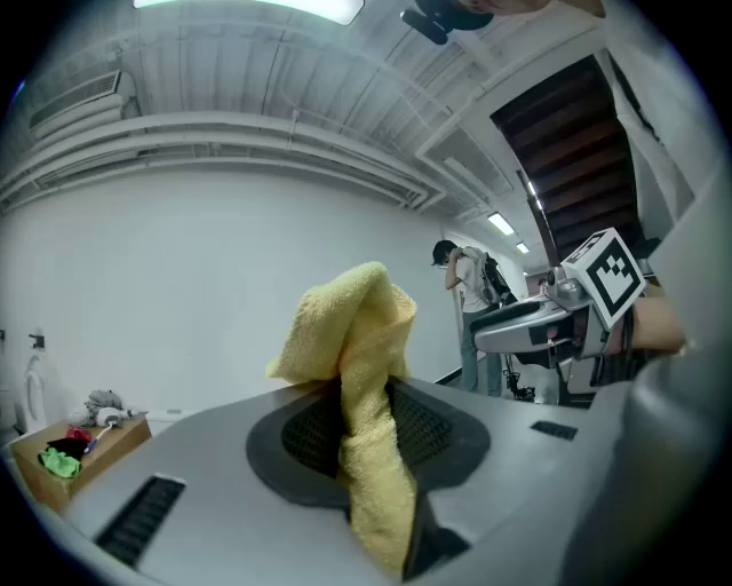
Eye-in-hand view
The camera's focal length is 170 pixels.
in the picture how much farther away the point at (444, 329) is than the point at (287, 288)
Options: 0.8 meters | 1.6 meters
0.8 meters
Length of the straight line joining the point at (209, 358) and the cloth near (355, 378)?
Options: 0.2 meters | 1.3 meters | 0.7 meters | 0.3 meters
1.3 meters
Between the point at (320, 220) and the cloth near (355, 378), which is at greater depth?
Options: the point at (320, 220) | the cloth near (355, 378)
the point at (320, 220)
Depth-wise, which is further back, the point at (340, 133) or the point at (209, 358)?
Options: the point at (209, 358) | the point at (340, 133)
the point at (340, 133)
